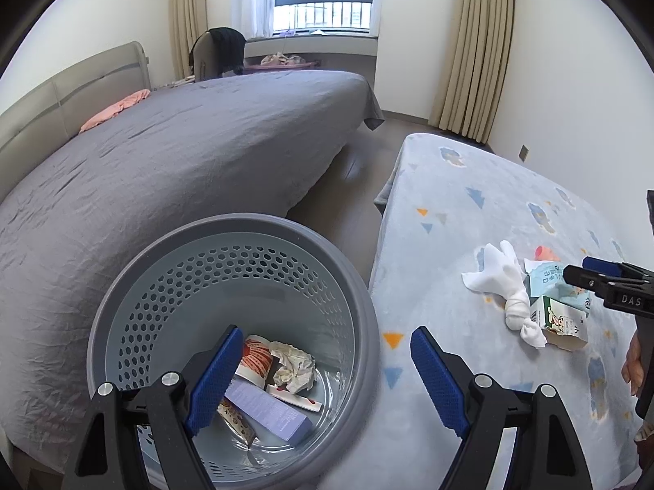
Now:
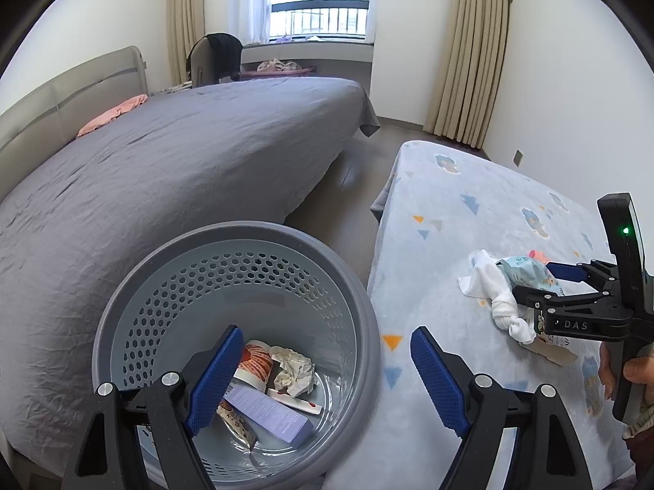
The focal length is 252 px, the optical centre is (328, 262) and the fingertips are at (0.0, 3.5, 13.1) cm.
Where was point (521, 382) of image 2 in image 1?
[527, 383]
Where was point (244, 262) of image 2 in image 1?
[241, 255]
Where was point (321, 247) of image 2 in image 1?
[321, 240]
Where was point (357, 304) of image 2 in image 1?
[356, 301]
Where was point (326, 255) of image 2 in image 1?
[325, 249]
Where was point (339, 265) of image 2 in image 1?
[339, 260]
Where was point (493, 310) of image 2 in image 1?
[508, 309]
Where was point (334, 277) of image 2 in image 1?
[333, 272]
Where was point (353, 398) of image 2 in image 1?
[350, 399]
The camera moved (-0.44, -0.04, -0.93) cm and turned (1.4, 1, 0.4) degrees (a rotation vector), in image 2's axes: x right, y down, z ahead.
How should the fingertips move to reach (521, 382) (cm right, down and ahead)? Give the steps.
Same point in image 1: (527, 383)
Lens distortion: too large to triangulate
Depth ~ 16.2 cm
Right of the camera ~ 17.9 cm
Down from the camera ~ 11.2 cm
Offset = (right, down, depth) - fingertips = (17.9, 11.2, 16.2) - (0.0, 3.5, 13.1) = (17.9, 7.7, 3.1) cm
Between the fingers? no
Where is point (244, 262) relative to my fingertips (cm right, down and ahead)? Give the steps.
Same point in image 1: (241, 255)
Lens distortion: small
With the camera's turn undone = (241, 255) rotated by (-1.4, -1, -0.4) degrees = (236, 262)
Disparity in x = 236 - 244 = -8 px, too small to triangulate
Depth ~ 29.0 cm
Right of the camera ~ -10.1 cm
Down from the camera ~ 0.0 cm
Offset = (right, down, depth) - fingertips = (-10.1, 0.0, 29.0) - (0.0, 3.5, 13.1) = (-10.1, -3.5, 15.9) cm
Between the fingers? no
